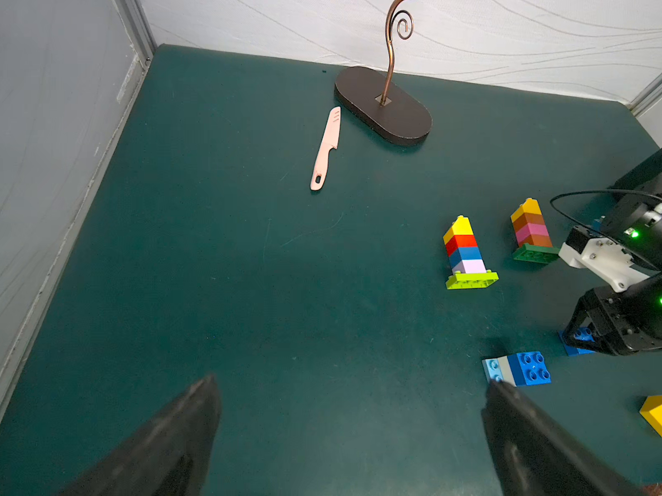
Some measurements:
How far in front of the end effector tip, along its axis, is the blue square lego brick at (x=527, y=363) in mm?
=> 161mm
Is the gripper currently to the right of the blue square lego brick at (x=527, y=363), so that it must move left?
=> no
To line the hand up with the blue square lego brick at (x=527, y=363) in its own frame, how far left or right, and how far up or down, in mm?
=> right: 200mm and down: 174mm
